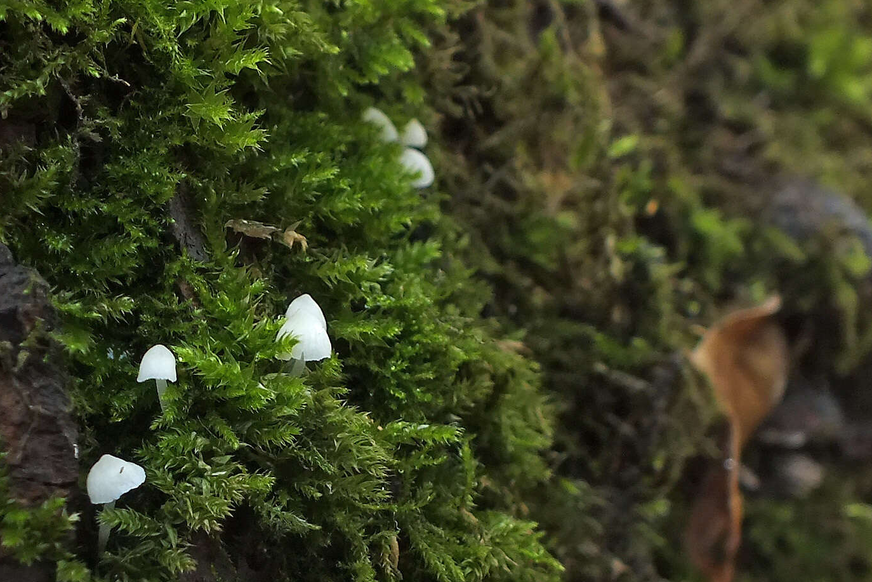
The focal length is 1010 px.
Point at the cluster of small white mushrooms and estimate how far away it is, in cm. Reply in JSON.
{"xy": [405, 143], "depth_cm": 14.1}
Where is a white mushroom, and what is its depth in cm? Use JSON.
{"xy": [112, 484], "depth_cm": 10.6}
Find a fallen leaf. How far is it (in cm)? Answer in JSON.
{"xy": [744, 404], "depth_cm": 17.7}
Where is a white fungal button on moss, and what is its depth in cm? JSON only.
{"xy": [304, 333], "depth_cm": 11.5}
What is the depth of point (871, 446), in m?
0.199
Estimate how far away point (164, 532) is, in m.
0.109
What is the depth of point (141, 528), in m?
0.108
